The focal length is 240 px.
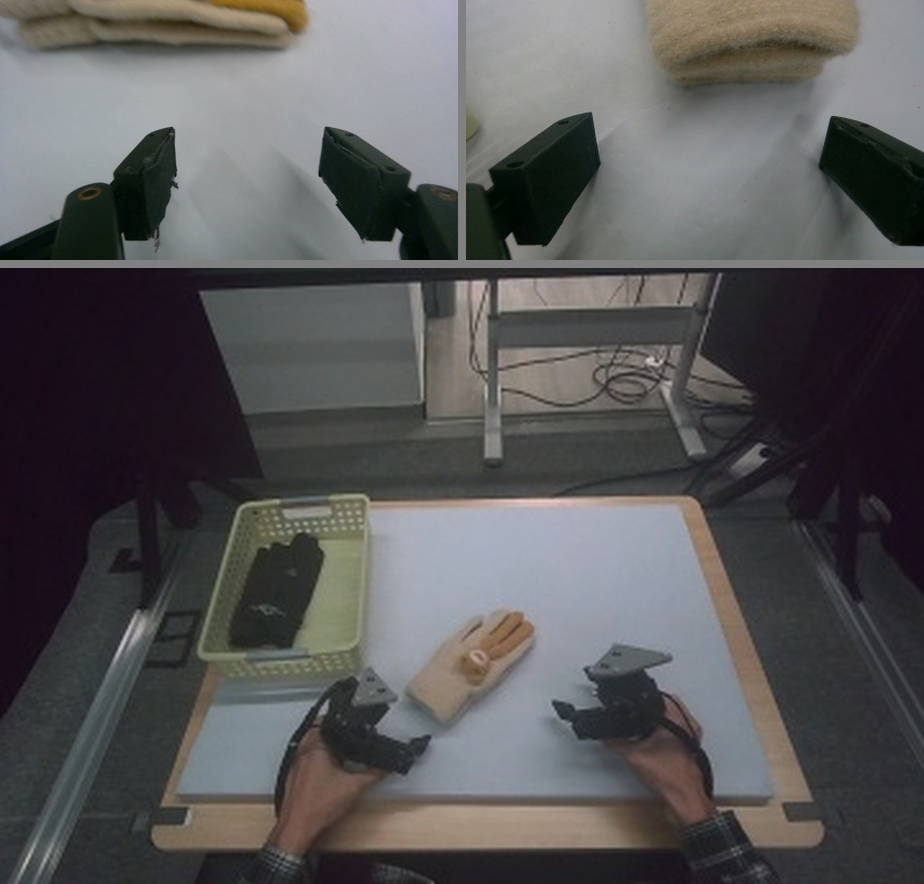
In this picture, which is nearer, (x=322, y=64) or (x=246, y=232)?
(x=246, y=232)

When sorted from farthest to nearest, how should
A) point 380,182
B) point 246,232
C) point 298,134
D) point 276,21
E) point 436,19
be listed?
point 436,19, point 276,21, point 298,134, point 246,232, point 380,182

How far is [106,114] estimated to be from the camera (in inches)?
5.43

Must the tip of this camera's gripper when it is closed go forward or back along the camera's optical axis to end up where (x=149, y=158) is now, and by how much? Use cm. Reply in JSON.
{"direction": "back", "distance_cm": 4.0}

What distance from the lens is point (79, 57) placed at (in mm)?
162

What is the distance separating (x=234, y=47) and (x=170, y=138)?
0.340 ft

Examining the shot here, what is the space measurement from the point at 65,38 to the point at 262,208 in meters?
0.166

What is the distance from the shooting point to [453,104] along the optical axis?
143 millimetres

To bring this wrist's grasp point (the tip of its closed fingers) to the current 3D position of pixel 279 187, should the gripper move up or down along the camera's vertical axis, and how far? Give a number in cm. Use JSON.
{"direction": "down", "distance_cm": 2.0}

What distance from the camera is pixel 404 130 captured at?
13.3cm

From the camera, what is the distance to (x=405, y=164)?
0.401 ft

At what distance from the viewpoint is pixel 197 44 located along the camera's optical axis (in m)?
0.167

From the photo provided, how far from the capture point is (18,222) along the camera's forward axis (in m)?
0.108

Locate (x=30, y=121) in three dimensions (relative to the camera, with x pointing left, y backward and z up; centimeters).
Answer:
(11.4, -13.5, 0.5)

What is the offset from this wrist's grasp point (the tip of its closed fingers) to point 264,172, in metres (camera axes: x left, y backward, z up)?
(-0.009, -0.008, -0.013)

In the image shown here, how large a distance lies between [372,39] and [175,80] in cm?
14.9

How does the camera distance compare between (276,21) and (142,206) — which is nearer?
(142,206)

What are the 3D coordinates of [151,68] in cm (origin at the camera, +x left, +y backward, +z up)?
(5.1, -15.6, 4.1)

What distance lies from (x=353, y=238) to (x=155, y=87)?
134 mm

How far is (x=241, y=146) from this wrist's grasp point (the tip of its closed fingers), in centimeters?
1.5

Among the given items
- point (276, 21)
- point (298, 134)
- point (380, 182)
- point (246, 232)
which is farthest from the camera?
point (276, 21)

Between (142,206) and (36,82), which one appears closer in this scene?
(142,206)

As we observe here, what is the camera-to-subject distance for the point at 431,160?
124mm

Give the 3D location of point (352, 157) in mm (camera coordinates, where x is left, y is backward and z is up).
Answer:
(-40, -75, -9)

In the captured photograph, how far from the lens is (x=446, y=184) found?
11.7 cm

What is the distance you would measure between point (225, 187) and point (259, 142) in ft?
0.101

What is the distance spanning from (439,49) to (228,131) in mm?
172
